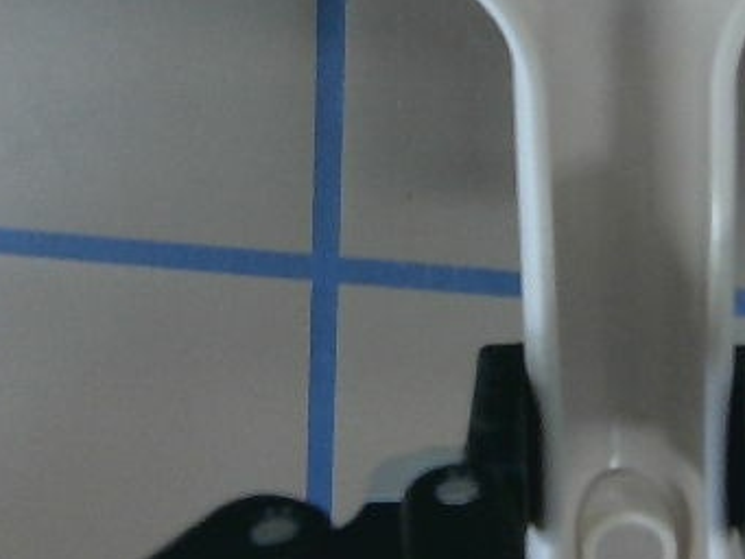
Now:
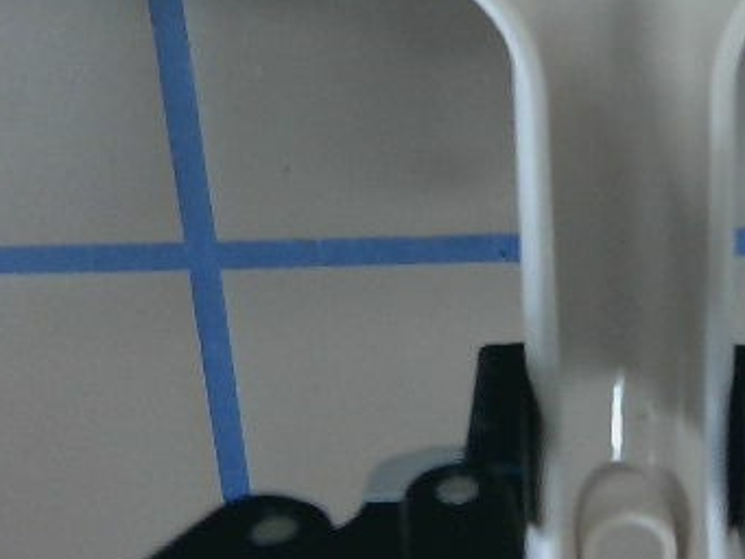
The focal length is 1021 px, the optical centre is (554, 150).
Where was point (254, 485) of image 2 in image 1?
[336, 491]
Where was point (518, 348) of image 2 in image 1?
on the gripper
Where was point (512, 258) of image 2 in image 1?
hidden
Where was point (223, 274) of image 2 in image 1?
[341, 287]
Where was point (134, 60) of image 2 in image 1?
[295, 89]
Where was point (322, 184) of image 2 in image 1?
[437, 214]
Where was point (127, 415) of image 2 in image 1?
[234, 410]
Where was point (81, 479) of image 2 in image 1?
[183, 466]
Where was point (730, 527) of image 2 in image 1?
moved
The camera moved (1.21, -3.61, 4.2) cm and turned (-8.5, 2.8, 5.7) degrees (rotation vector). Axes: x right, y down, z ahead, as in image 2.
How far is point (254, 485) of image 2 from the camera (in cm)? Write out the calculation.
In image 1: (336, 491)
Lens distortion: small
With the camera's turn undone = (336, 491) rotated by (8.5, -2.8, -5.7) degrees = (320, 354)
Disparity in y = 354 - 485 = -131 px
Pixels from centre = 354 - 150 = 204 px
Depth = (focal length * move down - pixels from centre * move ahead) / disparity = (1021 * (-3.61) - 204 * 4.2) / (-131) = (-3685.81 - 856.8) / (-131) = -4542.61 / (-131) = 34.7 cm
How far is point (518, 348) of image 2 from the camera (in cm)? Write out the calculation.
In image 1: it moves with the camera, so can't triangulate
Depth: about 15.1 cm
